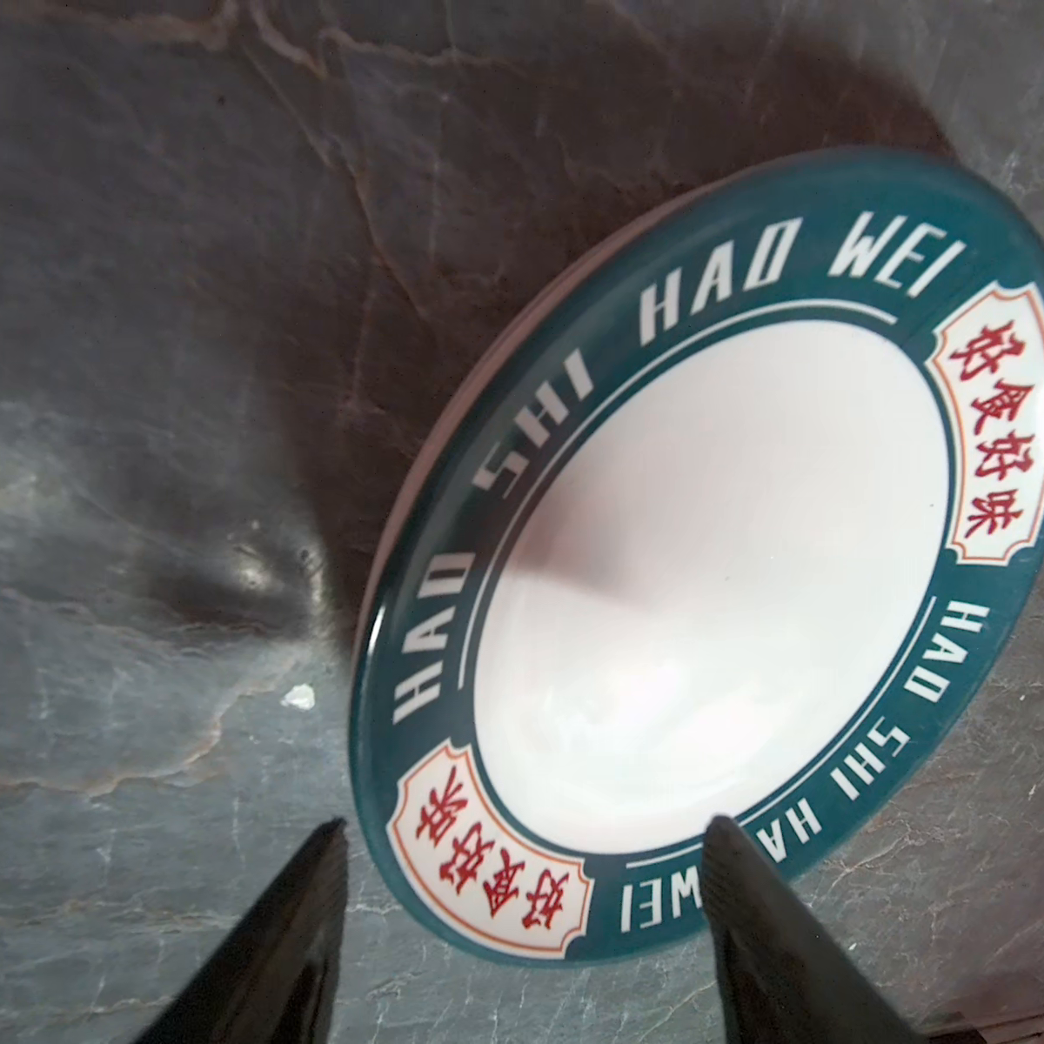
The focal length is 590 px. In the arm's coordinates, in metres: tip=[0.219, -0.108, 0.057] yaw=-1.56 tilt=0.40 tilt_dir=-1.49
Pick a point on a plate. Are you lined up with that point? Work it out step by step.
Plate: pixel (708, 556)
Where the gripper would land: (472, 727)
Offset right in the picture ≈ 0.058 m
Offset up in the picture ≈ 0.021 m
Picture right, in the arm's axes = (cos(yaw), sin(yaw)) = (cos(-1.56), sin(-1.56)) = (0.011, -1.000)
Picture up, in the arm's axes = (-sin(yaw), cos(yaw)) = (1.000, 0.011)
Move = offset right * picture right + offset up * picture up = 0.058 * (0.011, -1.000) + 0.021 * (1.000, 0.011) = (0.022, -0.058) m
Goal = tip + move = (0.219, -0.108) + (0.022, -0.058) = (0.241, -0.166) m
Distance to move = sqrt(0.022^2 + (-0.058)^2) = 0.062 m
Lined up (within 0.02 m)? 0.062 >= 0.02, so no
